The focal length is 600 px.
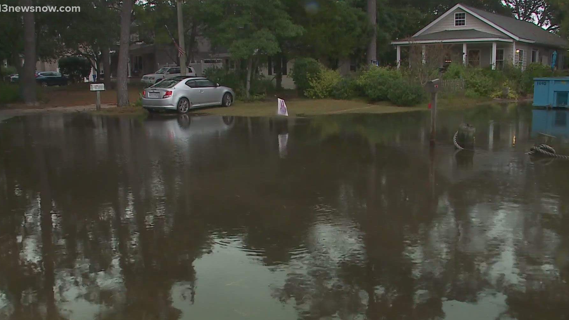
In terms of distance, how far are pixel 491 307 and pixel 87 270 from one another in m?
3.70

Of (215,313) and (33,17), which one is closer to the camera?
(215,313)

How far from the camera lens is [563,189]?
8.98 metres

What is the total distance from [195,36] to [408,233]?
38.1m

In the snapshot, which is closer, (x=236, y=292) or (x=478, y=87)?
(x=236, y=292)

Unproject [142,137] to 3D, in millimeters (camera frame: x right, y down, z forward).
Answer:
(-3634, -570, 15400)

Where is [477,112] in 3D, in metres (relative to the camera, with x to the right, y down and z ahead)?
(7.38, -1.82, 22.89)

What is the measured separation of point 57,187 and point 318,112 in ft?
47.2

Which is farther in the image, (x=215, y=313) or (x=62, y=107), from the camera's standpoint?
(x=62, y=107)

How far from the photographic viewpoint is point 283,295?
16.9 feet

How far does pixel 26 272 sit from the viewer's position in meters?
5.74

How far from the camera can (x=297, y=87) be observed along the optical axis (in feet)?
101

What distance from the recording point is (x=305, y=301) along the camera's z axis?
5.04m

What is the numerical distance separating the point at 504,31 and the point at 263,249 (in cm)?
3544

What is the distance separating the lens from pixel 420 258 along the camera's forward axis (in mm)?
6032

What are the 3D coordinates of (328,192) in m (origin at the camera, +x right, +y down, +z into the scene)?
(0.66, 0.48, 8.93)

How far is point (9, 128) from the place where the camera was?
700 inches

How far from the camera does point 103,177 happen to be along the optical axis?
1014 centimetres

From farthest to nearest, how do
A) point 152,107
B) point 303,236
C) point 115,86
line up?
point 115,86 > point 152,107 > point 303,236

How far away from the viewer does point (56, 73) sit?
2095 inches

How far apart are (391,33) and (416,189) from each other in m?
35.2

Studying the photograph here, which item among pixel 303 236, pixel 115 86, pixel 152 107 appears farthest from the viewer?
pixel 115 86

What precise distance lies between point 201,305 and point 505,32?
36.9 metres
